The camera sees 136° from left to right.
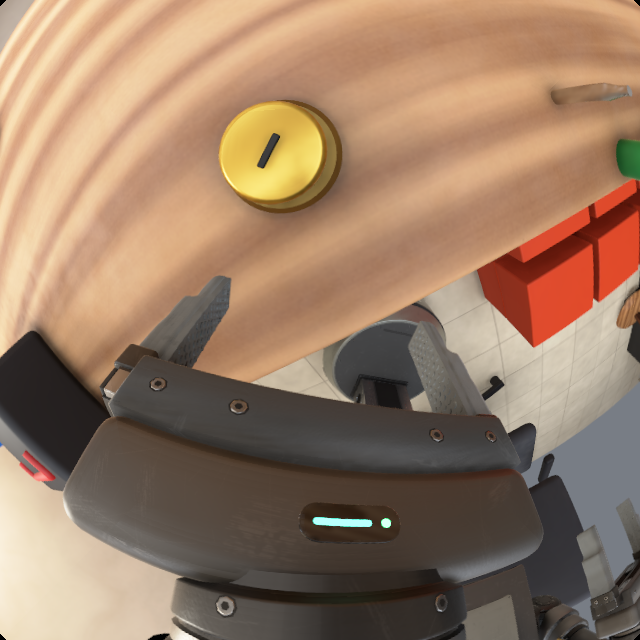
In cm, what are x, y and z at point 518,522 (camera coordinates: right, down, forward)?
(4.7, 4.8, 3.9)

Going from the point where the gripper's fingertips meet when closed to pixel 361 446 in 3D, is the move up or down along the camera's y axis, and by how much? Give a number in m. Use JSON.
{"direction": "down", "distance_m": 0.032}

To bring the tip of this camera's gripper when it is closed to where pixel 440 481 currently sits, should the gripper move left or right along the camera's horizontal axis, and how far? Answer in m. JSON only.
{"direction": "right", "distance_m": 0.024}

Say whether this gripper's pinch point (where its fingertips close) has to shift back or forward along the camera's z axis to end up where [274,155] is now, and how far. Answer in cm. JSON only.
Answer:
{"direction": "back", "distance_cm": 3.1}

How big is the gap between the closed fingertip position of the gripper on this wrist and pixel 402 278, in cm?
8.3

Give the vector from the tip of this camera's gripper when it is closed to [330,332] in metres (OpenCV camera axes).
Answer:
(0.006, 0.014, 0.076)

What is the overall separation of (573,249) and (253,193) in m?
1.06

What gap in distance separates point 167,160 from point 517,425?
262.3 centimetres

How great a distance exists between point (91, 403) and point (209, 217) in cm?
33.6

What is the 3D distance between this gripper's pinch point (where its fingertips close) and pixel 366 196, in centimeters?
8.9

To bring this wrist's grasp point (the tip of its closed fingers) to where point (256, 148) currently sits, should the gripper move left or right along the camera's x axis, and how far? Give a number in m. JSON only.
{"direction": "left", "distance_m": 0.036}

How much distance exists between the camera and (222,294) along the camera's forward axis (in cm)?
13.2

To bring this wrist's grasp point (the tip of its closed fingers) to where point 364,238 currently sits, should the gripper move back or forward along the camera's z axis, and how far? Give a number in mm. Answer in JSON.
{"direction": "forward", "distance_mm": 34}

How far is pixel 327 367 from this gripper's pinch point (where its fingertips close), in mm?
996

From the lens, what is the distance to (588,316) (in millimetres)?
1208

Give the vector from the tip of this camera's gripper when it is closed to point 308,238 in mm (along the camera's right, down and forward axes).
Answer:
(-11, -55, 35)

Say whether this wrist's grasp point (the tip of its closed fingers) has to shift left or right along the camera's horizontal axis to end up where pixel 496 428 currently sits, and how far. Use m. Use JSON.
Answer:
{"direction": "right", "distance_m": 0.052}

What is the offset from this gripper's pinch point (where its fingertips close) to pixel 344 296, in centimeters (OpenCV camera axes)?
(1.6, -1.5, 5.8)

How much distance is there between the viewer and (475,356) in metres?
1.37

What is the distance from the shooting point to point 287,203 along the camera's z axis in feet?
0.54
